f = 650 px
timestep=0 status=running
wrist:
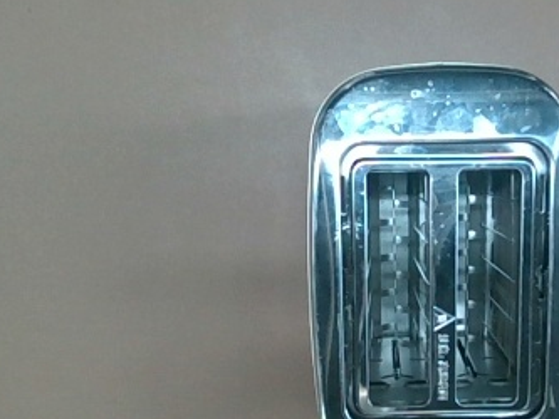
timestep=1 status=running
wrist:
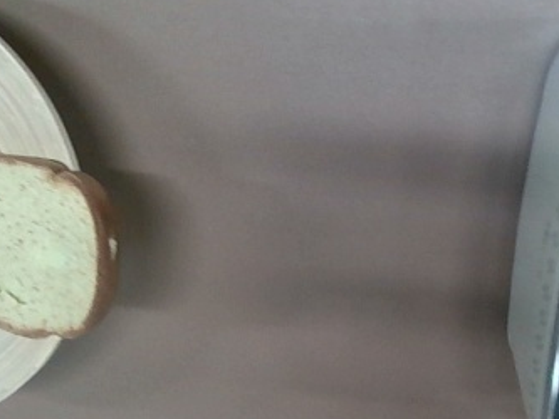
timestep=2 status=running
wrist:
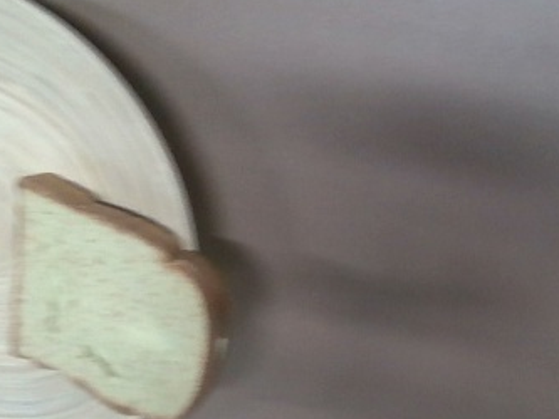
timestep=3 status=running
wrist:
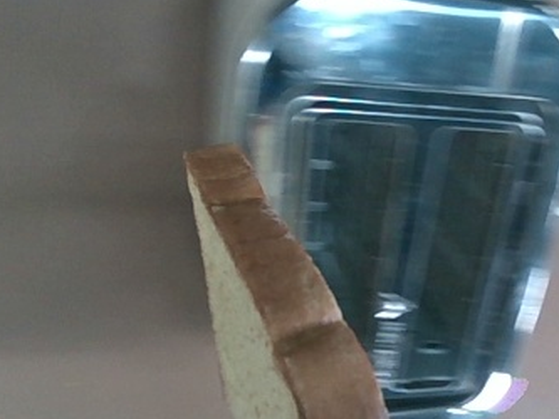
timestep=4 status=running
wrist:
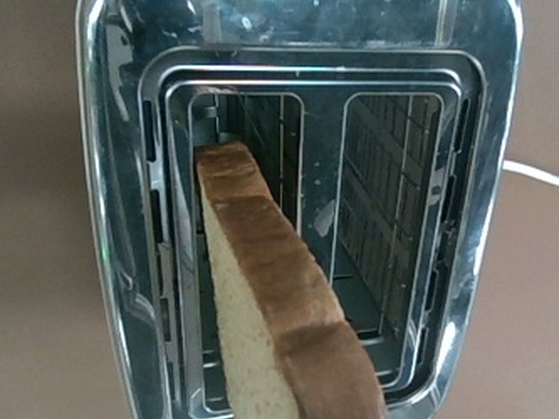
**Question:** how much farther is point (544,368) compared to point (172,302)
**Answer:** 33.5 centimeters

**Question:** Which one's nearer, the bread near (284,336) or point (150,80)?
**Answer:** the bread near (284,336)

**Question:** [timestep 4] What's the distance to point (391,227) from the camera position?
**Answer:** 29.6 centimeters

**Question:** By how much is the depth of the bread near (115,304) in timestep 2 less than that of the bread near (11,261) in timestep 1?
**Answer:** 9.4 centimeters

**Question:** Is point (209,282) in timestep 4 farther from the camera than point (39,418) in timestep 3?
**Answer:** no

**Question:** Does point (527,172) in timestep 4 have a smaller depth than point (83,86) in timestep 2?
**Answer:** no

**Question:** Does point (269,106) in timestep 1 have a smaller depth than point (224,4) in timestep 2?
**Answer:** no

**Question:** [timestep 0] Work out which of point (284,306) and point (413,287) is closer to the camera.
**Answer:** point (413,287)

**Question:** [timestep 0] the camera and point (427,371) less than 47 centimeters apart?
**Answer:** yes

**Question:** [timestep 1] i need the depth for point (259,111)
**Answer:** 46.3 centimeters

